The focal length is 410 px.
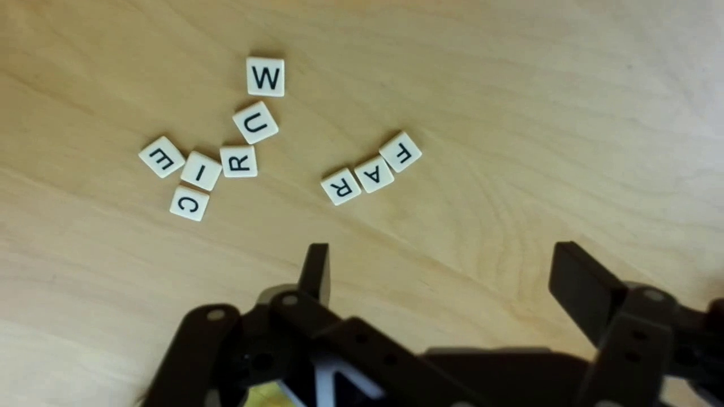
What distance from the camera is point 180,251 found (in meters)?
0.268

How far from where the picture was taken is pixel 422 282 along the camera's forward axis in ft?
0.973

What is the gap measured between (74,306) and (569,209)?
1.116 feet

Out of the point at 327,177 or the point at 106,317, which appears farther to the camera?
the point at 106,317

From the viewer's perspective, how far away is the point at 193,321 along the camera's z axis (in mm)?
104

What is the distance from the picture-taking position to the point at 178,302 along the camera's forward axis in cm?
28.9

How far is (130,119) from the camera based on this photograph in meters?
0.222

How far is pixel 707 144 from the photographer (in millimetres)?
257

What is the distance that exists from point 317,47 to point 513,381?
180mm

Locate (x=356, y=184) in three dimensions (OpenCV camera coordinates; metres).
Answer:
(-0.005, -0.013, 0.249)

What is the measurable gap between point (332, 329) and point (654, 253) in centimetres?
29.7

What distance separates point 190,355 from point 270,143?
159mm

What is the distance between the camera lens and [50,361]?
31.0 cm

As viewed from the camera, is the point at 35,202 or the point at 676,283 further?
the point at 676,283

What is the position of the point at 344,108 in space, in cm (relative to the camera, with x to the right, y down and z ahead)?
(-1.2, -5.4, 22.8)

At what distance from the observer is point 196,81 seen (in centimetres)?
21.5

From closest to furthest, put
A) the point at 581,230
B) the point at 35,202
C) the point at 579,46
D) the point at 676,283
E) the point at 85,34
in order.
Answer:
1. the point at 85,34
2. the point at 579,46
3. the point at 35,202
4. the point at 581,230
5. the point at 676,283

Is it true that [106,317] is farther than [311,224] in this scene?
Yes

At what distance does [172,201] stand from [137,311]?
0.324 ft

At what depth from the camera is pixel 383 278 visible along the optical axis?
0.292 metres

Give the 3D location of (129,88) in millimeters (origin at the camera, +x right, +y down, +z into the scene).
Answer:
(-121, -61, 214)

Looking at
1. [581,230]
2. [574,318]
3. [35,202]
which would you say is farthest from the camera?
[581,230]
